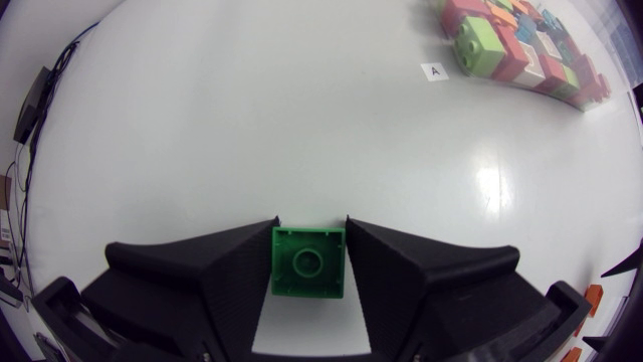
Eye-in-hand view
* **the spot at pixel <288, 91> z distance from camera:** 5 inches.
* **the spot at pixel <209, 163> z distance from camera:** 5 inches.
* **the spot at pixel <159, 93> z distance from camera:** 6 inches.
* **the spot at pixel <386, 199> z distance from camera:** 5 inches.
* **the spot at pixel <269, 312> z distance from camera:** 4 inches.
